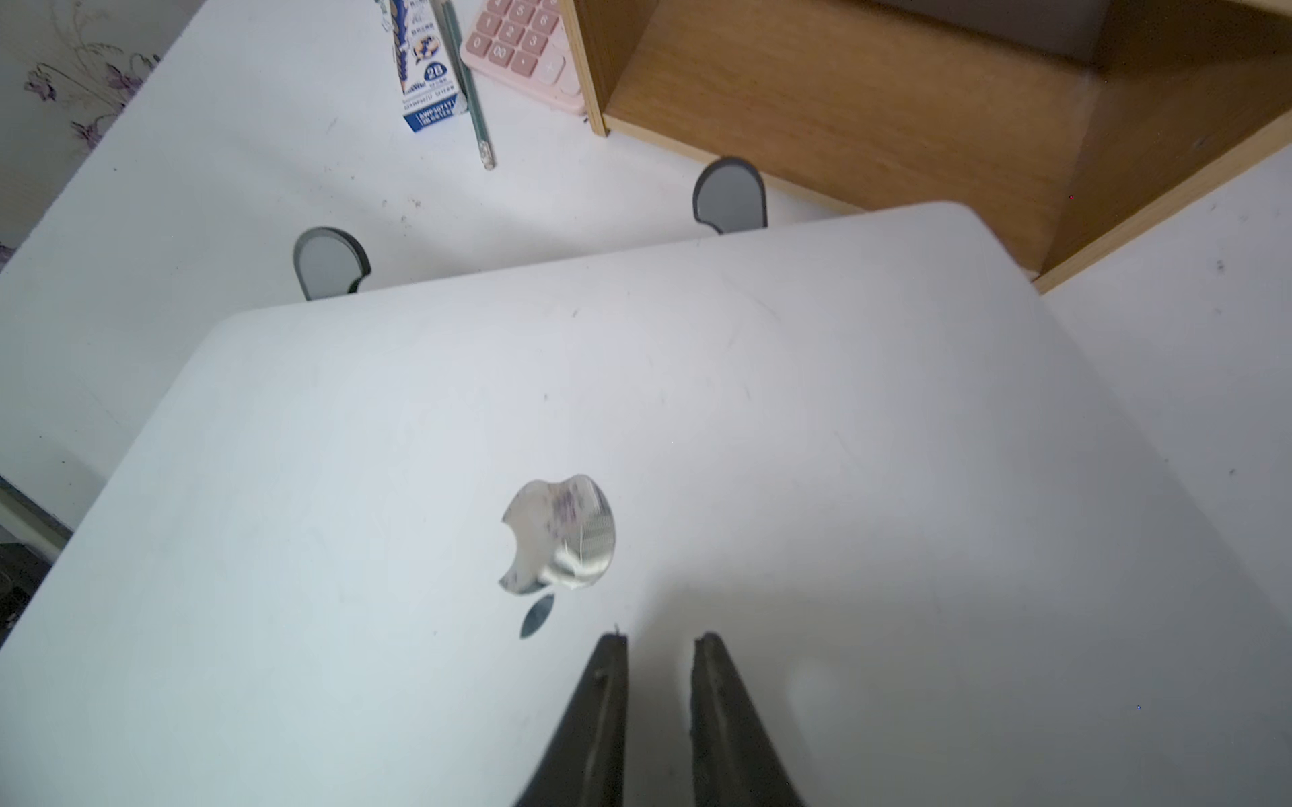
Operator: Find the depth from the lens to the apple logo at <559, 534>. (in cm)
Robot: 12.3
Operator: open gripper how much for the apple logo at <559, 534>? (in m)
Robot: 0.028
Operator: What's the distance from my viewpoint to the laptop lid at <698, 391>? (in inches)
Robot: 5.4
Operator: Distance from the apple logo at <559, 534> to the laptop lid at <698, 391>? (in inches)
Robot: 2.2
